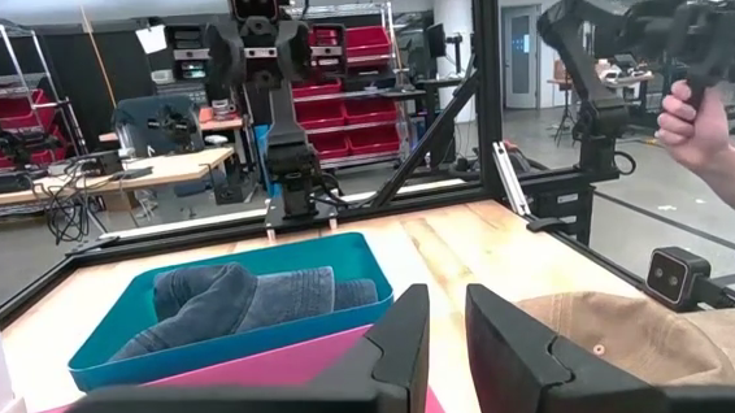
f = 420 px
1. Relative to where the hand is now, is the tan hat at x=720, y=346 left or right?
Right
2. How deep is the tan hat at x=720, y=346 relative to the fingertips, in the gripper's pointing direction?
0.146 m
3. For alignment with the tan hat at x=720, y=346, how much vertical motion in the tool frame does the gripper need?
Down 0.115 m
